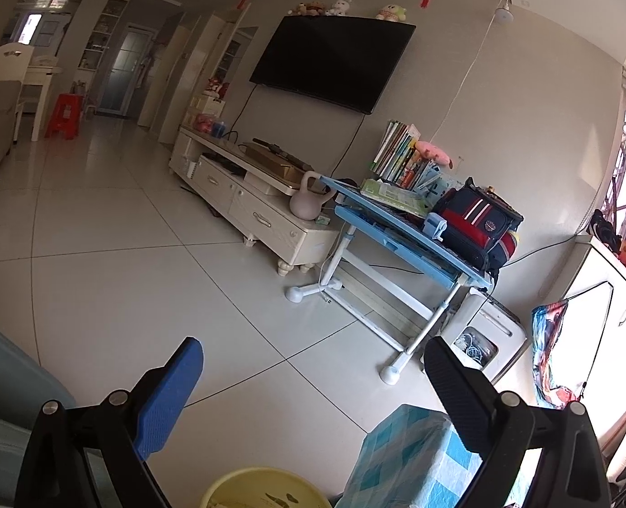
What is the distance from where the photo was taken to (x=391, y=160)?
4.116 feet

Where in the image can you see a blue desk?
[403,235]

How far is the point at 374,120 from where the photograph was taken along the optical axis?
4.833 feet

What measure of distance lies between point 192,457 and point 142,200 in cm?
151.4

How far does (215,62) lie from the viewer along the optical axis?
8.355 feet

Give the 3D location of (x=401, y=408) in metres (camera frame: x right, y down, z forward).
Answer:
(0.193, 0.333, 0.516)

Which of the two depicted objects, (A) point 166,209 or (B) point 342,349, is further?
(A) point 166,209

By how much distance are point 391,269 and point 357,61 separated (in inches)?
50.98

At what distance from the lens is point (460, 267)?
80.1cm

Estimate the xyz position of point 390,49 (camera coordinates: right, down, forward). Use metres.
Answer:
(0.461, -1.227, 1.291)

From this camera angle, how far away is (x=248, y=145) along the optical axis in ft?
5.57

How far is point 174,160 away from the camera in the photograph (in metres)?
2.06

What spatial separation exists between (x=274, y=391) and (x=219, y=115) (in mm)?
2387

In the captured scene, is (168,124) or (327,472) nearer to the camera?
(327,472)

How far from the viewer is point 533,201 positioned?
103.1 centimetres

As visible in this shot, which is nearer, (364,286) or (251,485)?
(251,485)

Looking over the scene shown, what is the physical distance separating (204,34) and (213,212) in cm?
281.8

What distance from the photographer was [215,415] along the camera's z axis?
622mm

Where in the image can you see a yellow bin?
(308, 497)
